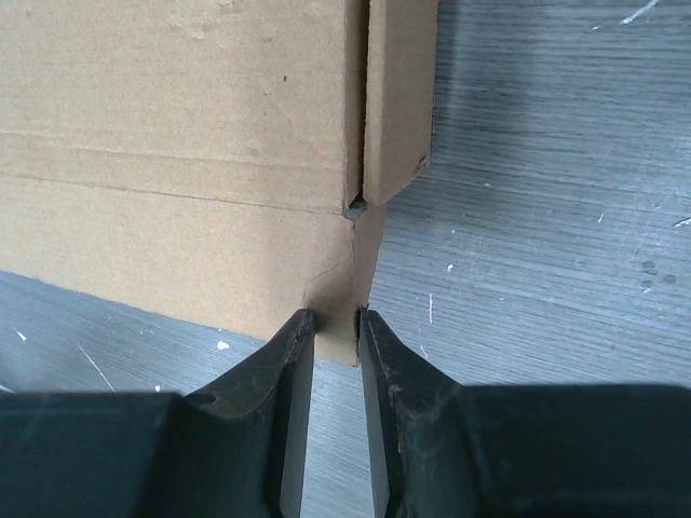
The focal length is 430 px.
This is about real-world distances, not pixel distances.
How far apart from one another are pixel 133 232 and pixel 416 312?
0.441 ft

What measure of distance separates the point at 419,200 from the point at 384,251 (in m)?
0.032

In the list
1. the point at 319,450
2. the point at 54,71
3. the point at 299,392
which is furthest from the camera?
the point at 319,450

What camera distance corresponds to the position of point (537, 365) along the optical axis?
0.197 m

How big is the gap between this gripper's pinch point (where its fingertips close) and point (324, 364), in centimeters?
11.6

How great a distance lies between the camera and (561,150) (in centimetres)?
15.7

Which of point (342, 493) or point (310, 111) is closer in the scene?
point (310, 111)

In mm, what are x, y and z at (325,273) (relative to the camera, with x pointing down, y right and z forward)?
(3, -5, 141)

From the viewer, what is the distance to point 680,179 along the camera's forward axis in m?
0.145

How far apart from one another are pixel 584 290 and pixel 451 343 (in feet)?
0.216

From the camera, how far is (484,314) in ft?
0.649

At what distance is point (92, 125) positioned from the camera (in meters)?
0.157

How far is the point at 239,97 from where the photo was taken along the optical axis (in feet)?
0.423

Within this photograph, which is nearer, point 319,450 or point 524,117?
point 524,117

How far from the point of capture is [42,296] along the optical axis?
376 millimetres

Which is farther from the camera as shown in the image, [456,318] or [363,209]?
[456,318]

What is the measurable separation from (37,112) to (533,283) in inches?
8.47

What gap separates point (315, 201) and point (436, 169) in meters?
0.071

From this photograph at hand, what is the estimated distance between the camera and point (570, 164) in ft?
0.517

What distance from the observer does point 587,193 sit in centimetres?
15.9

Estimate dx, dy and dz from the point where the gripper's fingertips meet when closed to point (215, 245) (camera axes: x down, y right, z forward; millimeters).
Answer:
(-25, -43, 6)

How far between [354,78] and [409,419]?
99mm

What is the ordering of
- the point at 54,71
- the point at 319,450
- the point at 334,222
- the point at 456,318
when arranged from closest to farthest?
the point at 334,222, the point at 54,71, the point at 456,318, the point at 319,450

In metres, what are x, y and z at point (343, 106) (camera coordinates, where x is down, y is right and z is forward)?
(-0.044, 0.001, 0.118)

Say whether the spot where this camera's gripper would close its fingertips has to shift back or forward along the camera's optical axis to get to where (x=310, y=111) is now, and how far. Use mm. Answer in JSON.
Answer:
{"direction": "back", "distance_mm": 28}

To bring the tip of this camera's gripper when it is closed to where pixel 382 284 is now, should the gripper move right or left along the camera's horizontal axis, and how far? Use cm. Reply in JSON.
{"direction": "right", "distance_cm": 2.4}

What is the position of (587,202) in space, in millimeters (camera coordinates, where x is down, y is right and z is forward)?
(-23, 95, 160)
